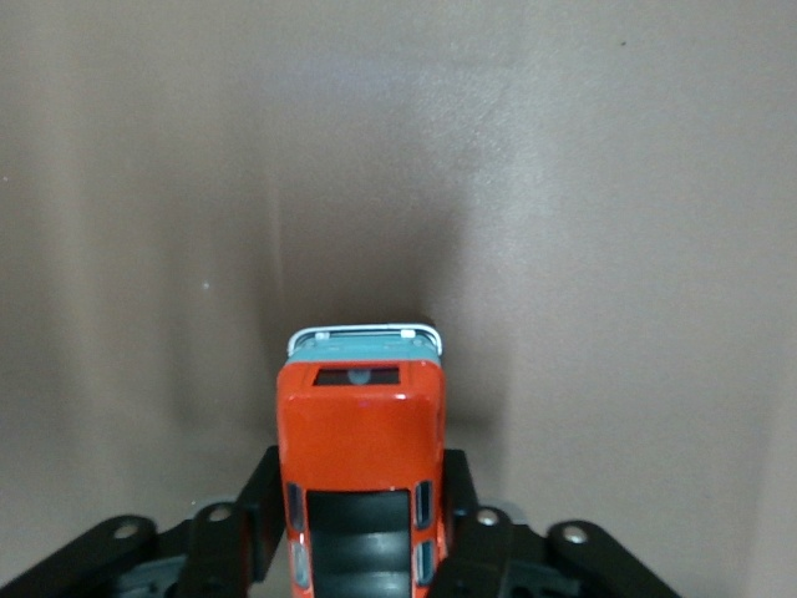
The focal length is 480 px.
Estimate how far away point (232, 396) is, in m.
0.177
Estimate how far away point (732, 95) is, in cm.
15.6
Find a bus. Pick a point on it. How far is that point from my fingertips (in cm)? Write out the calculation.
Where the fingertips would meet: pixel (369, 476), depth ≈ 16.4 cm
Bus: pixel (361, 389), depth ≈ 12.7 cm
Ahead = object depth - fingertip depth = 12.7 - 16.4 = -3.7 cm
Right of the fingertips ≈ 0.0 cm
Down from the fingertips ≈ -3.6 cm
Straight-line distance = √(ahead² + right² + down²) = √((-3.7)² + 0.0² + (-3.6)²) = 5.2 cm
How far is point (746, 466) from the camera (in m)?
0.185
